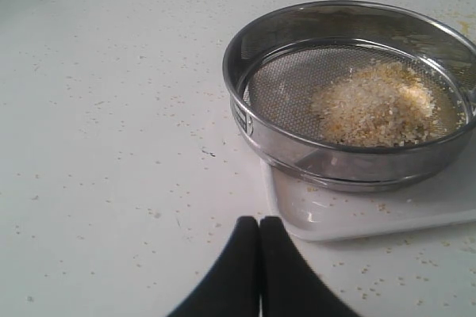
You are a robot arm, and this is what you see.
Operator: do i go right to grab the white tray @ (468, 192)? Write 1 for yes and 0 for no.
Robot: 1
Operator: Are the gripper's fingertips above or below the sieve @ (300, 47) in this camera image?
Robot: below
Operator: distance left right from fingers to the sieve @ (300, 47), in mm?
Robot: right: 46 millimeters
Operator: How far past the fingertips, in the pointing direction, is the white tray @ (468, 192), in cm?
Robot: 15.2 centimeters
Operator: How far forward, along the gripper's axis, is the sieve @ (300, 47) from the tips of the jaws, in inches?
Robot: 12.0 inches
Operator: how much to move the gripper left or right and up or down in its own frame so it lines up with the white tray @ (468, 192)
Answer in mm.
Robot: right: 153 millimeters / down: 62 millimeters
